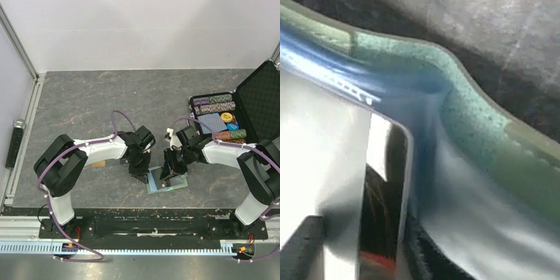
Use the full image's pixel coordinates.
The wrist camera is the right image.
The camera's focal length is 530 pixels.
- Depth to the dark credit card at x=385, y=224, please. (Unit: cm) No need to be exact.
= 13
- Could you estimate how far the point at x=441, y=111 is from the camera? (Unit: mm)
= 121
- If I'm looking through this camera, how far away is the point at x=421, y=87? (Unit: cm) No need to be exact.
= 12
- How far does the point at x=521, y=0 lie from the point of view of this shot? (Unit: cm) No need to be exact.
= 10
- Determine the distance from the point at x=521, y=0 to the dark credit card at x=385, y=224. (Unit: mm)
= 64
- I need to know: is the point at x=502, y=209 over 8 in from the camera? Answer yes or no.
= no
